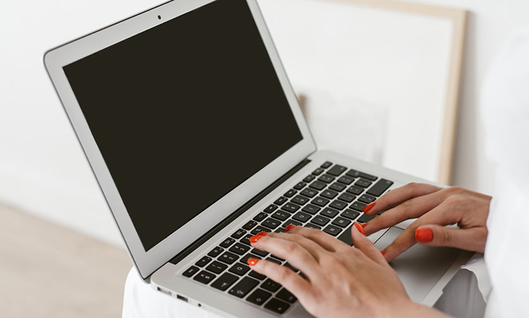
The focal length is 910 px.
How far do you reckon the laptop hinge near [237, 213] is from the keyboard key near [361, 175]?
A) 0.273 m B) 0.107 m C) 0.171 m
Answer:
C)
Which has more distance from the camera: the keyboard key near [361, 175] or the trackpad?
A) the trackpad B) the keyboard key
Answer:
B)
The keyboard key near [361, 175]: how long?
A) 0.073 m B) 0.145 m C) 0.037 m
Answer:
C)
